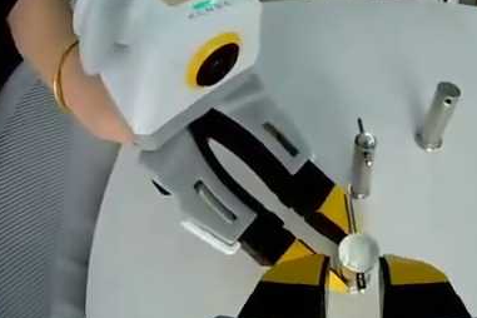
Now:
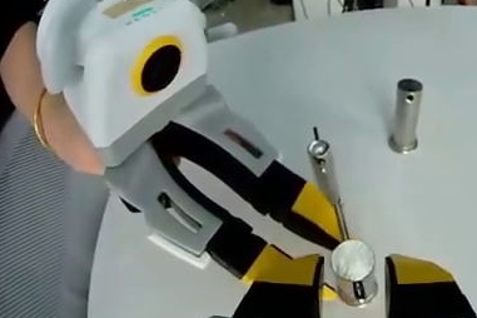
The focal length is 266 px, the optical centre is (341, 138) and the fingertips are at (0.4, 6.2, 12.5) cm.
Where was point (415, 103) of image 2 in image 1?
[451, 107]
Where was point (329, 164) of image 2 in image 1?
[373, 157]
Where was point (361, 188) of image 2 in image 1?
[387, 180]
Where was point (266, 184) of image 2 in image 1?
[297, 182]
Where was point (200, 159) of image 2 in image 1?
[239, 150]
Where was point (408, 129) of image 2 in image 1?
[438, 129]
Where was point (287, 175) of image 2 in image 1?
[318, 176]
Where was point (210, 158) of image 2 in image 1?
[248, 150]
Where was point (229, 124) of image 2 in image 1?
[269, 117]
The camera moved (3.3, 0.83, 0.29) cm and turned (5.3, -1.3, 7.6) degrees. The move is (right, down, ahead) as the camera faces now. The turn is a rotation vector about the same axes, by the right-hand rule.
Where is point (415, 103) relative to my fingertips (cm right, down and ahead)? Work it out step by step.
In image 1: (451, 107)
Lens distortion: too large to triangulate
Estimated depth: about 19.3 cm
Right of the camera: about 5.6 cm
Down from the camera: about -2.6 cm
From the fingertips = (right, down, depth) - fingertips = (5.6, -2.6, 19.3) - (0.4, 6.2, 12.5) = (5.2, -8.8, 6.8) cm
Would the fingertips close on that exact spot? no
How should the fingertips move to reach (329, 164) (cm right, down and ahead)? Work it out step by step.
In image 1: (373, 157)
Lens distortion: small
With the camera's turn undone = (373, 157) rotated by (-5.3, 1.3, -7.6) degrees = (383, 177)
Disparity in x = 383 - 329 = 54 px
Pixels from centre = 383 - 341 = 42 px
Depth = (focal length * move right - pixels from centre * move ahead) / disparity = (266 * 3.3 - 42 * 0.29) / 54 = (877.8 - 12.18) / 54 = 865.62 / 54 = 16.0 cm
Right of the camera = (x - centre x) * depth / focal length = (329 - 341) * 16.0 / 266 = -0.7 cm
Down from the camera = (y - centre y) * depth / focal length = (164 - 138) * 16.0 / 266 = 1.6 cm
From the fingertips = (right, down, depth) - fingertips = (-0.7, 1.6, 16.0) - (0.4, 6.2, 12.5) = (-1.1, -4.6, 3.5) cm
Would the fingertips close on that exact spot? no
